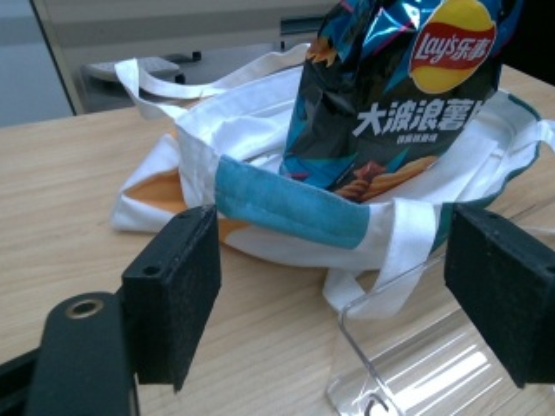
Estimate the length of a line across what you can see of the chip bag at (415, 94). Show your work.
True size ≈ 12.5 cm
Edge pixels: (306, 61), (475, 112)
Size in pixels = √((475 - 306)² + (112 - 61)²) = 177 px
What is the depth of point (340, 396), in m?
0.221
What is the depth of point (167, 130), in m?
0.438
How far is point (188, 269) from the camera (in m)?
0.078
